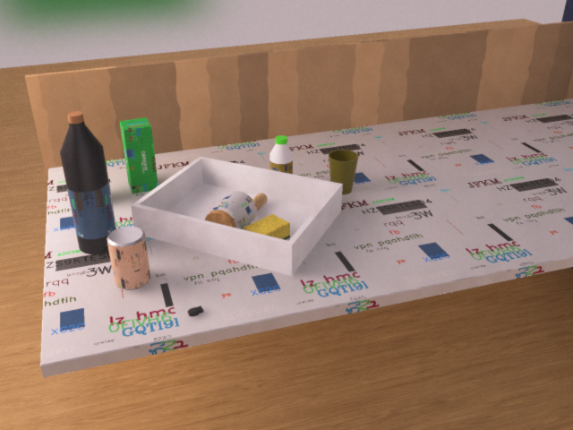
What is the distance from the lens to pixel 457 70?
196.9cm

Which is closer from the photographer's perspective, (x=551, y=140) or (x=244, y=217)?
(x=244, y=217)

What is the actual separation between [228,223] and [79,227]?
0.325m

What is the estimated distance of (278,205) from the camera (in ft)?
4.848

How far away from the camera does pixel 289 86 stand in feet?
5.913

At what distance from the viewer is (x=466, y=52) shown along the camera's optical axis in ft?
6.395

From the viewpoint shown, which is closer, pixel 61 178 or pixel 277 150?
pixel 277 150

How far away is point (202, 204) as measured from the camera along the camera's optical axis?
1.481 meters

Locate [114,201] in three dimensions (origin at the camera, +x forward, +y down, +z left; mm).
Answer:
(1503, -36, 445)

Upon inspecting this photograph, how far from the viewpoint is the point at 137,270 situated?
3.788 ft

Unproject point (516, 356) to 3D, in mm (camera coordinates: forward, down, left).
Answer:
(2021, 471, -765)

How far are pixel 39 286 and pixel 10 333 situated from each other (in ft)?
0.942

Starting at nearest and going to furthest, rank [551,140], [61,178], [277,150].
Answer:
[277,150]
[61,178]
[551,140]

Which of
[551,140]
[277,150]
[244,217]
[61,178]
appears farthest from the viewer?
[551,140]

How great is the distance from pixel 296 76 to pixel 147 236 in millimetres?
737

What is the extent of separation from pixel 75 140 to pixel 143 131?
312mm

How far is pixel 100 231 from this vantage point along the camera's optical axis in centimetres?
126.4

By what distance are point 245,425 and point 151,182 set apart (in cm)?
77.6

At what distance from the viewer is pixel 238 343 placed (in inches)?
80.91

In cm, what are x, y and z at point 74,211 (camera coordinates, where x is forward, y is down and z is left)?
(124.2, -0.7, 45.4)

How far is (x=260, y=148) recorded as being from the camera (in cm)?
180.0

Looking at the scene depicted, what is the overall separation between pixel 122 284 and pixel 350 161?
0.640 metres
